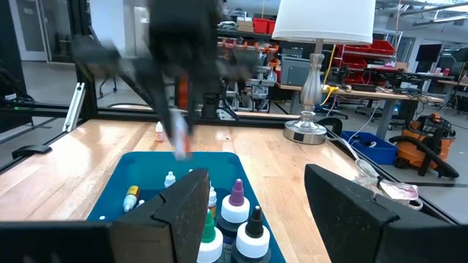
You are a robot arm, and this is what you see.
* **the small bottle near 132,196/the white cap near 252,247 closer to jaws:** the white cap
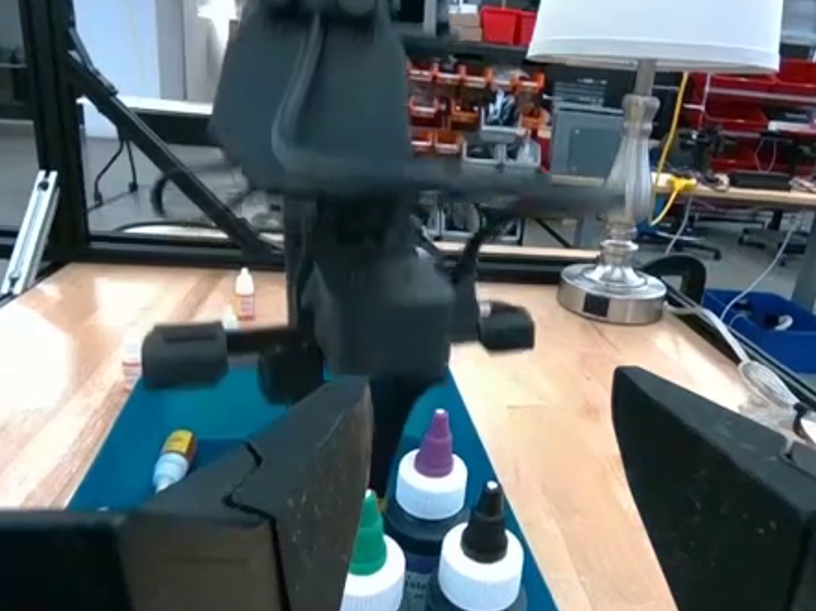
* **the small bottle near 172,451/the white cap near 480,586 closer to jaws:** the white cap
